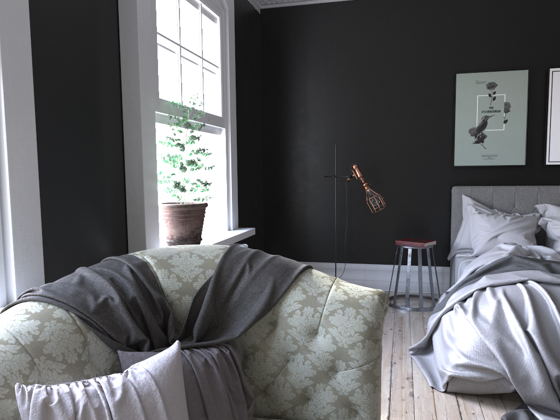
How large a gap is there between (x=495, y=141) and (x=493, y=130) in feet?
0.41

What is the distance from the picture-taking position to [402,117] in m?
5.80

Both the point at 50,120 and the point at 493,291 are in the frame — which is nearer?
the point at 50,120

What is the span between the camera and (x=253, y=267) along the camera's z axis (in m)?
2.17

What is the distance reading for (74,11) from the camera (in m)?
2.66

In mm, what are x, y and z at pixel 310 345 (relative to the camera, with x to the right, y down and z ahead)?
(129, 533, 2055)

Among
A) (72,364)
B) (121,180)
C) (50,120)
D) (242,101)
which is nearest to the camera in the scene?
(72,364)

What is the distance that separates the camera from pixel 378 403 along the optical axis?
2029 millimetres

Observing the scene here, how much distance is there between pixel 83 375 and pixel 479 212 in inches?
184

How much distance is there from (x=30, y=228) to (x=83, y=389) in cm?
106

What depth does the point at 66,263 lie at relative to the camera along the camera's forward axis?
263 cm

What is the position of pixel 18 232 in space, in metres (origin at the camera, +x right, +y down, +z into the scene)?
(-1.14, 0.05, 2.11)

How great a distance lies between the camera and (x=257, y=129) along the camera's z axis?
605cm

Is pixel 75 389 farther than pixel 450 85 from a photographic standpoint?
No

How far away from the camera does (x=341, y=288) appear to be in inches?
84.6

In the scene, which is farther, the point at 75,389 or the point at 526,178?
the point at 526,178

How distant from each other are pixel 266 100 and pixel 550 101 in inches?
129

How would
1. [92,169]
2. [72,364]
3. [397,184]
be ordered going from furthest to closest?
[397,184], [92,169], [72,364]

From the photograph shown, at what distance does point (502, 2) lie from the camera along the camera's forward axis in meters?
5.42

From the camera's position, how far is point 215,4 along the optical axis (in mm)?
4349

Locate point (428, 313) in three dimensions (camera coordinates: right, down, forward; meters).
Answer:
(1.55, 0.97, 5.06)

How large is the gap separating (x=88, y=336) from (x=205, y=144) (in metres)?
3.30

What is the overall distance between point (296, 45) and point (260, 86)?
66 centimetres
